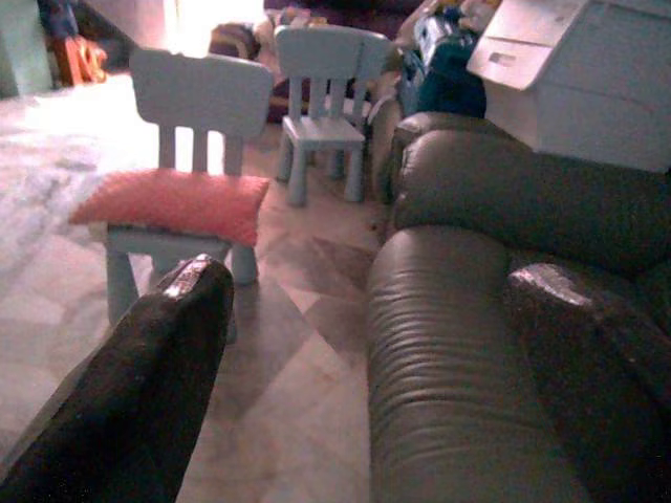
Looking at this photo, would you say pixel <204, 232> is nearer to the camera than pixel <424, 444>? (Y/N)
N
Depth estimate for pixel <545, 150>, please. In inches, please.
35.9 inches
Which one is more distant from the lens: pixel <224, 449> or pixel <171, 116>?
pixel <171, 116>
